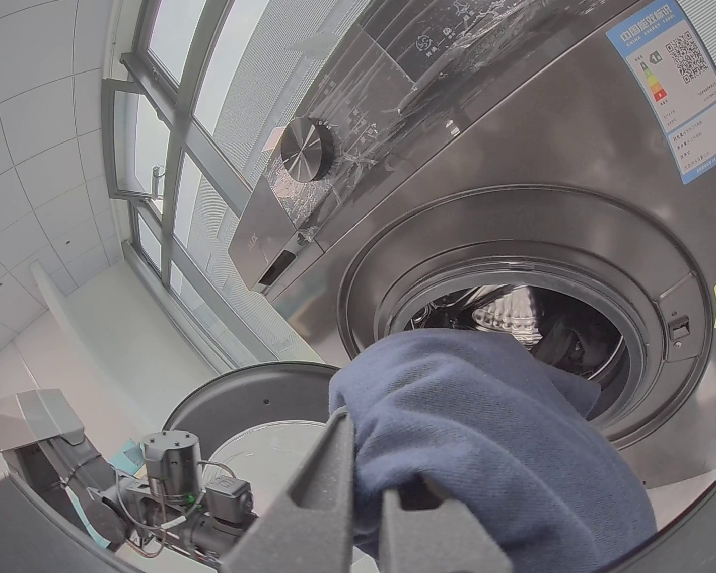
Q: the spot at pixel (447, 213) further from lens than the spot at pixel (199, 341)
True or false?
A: false
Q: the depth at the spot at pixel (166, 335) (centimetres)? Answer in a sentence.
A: Measured from the camera, the spot at pixel (166, 335) is 315.6 centimetres away.
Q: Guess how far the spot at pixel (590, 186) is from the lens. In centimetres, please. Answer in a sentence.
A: Measured from the camera, the spot at pixel (590, 186) is 13.1 centimetres away.
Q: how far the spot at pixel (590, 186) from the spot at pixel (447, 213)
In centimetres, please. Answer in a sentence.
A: The real-world distance between the spot at pixel (590, 186) and the spot at pixel (447, 213) is approximately 11.0 centimetres.
